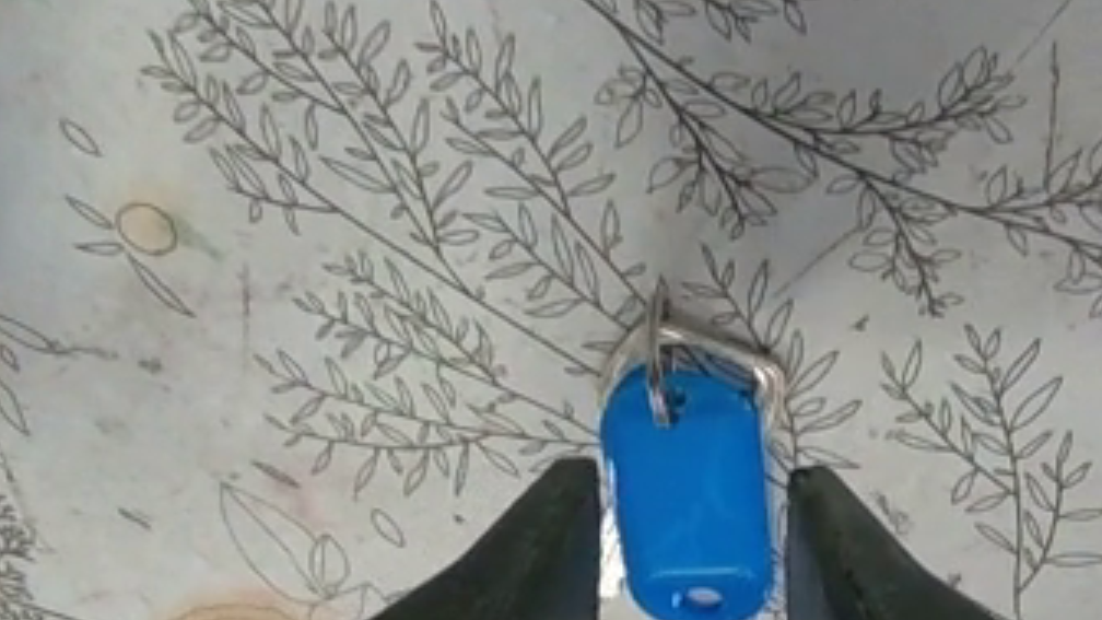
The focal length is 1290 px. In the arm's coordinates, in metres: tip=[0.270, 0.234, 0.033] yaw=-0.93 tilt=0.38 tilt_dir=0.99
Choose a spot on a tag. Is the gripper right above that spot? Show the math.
Tag: at (690, 510)
Where the gripper would land: (721, 359)
Offset right in the image ≈ -0.004 m
Offset up in the image ≈ -0.021 m
Image right, in the arm's axes = (cos(yaw), sin(yaw)) = (cos(-0.93), sin(-0.93)) = (0.598, -0.802)
Image up, in the arm's axes = (-sin(yaw), cos(yaw)) = (0.802, 0.598)
Move = offset right * image right + offset up * image up = -0.004 * (0.598, -0.802) + (-0.021) * (0.802, 0.598) = (-0.019, -0.009) m
Goal = tip + move = (0.270, 0.234) + (-0.019, -0.009) = (0.251, 0.225) m
Length of the move = sqrt((-0.019)^2 + (-0.009)^2) = 0.021 m
Lined up (within 0.02 m)? 0.021 >= 0.02, so no
